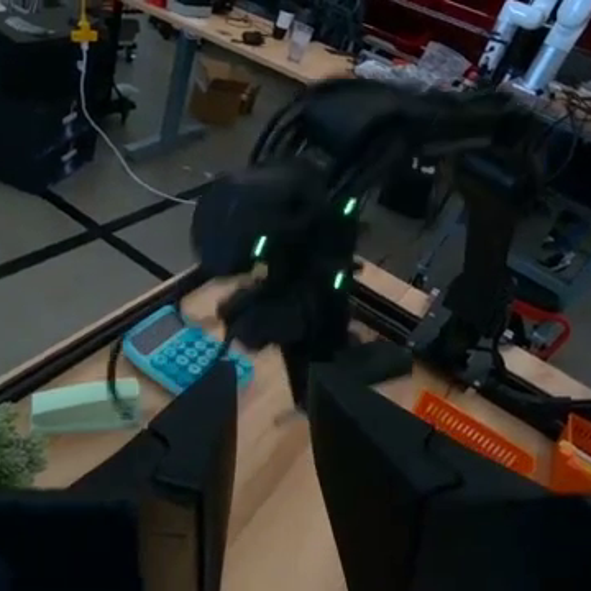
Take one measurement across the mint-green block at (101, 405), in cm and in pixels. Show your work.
True span ≈ 11.2 cm
Opposite edges: (31, 413), (140, 402)
Apparent span = √((140 - 31)² + (413 - 402)²) = 110 px
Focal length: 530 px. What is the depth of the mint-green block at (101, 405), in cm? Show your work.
Distance = focal length · true span / apparent span = 530 · 11.2 / 110 = 54.0 cm
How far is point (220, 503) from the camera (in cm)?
8.1
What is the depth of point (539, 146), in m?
0.491
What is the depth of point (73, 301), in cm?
199.0
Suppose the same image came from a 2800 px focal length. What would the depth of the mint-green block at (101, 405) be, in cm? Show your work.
Distance = focal length · true span / apparent span = 2800 · 11.2 / 110 = 285.1 cm
